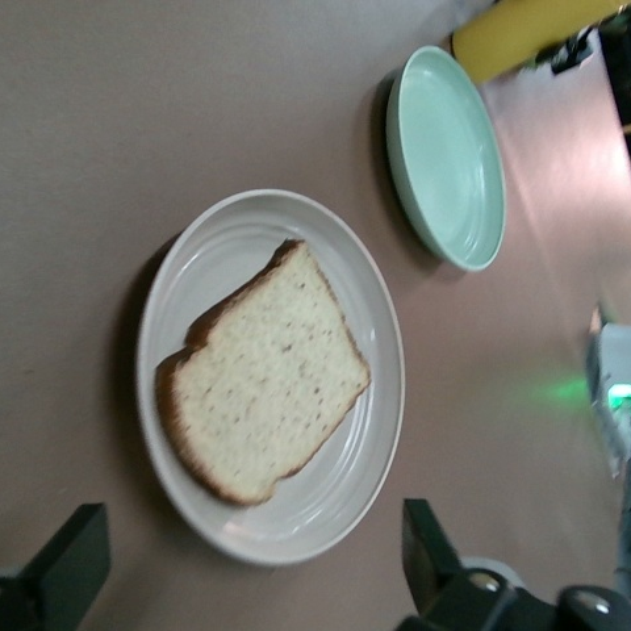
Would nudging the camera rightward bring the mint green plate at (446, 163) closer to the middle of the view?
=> yes
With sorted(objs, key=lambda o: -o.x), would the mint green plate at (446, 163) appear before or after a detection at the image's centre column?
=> before
